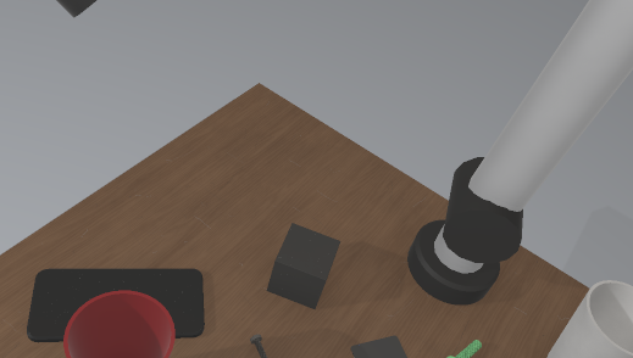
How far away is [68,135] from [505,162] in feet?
4.895

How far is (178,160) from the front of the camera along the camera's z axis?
76.8cm

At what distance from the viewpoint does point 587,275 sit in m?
1.847

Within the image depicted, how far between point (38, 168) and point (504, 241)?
1.410 m

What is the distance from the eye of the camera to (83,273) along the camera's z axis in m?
0.626

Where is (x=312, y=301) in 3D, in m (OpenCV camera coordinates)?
(-0.004, 0.125, 0.654)

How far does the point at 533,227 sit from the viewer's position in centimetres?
193.9

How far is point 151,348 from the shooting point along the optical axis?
0.538 meters

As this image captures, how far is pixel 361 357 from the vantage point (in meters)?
0.636

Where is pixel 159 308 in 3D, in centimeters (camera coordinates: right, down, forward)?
(-12.4, 10.3, 50.4)

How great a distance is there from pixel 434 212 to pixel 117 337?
0.420 metres

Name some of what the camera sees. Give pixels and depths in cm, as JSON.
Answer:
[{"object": "block", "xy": [303, 266], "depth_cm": 63.1}, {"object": "cup", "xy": [598, 357], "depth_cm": 59.9}]

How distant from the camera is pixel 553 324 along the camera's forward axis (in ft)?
2.352

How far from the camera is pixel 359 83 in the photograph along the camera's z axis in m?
2.258
